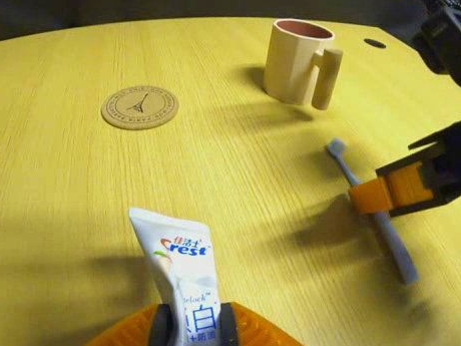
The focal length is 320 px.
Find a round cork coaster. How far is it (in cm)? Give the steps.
Pixel: (140, 107)
Edges: (101, 107), (177, 107)
Apparent span = 177 - 101 = 76 px
True span ≈ 9.0 cm
Depth = focal length × true span / apparent span = 320 × 9.0 / 76 = 37.9 cm
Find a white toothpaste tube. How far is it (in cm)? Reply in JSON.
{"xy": [186, 300], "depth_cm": 12.8}
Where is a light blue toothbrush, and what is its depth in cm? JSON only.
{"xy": [395, 248], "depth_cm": 22.5}
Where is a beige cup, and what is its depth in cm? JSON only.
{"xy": [296, 61], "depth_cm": 33.5}
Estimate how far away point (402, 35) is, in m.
0.669
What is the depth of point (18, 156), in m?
0.297
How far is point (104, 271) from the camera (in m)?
0.217
